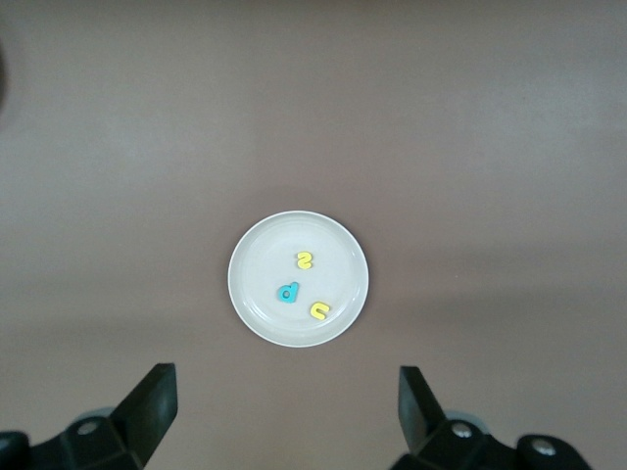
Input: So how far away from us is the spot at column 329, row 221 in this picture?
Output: It's roughly 0.523 m from the lens.
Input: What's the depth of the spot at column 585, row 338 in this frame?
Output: The depth is 0.560 m.
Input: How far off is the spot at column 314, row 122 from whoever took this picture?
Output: Around 0.525 m.
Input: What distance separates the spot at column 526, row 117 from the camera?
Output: It's roughly 0.520 m from the lens.
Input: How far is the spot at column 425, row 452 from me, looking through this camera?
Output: It's roughly 0.095 m from the lens.
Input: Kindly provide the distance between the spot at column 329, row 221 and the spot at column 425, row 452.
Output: I get 0.435 m.
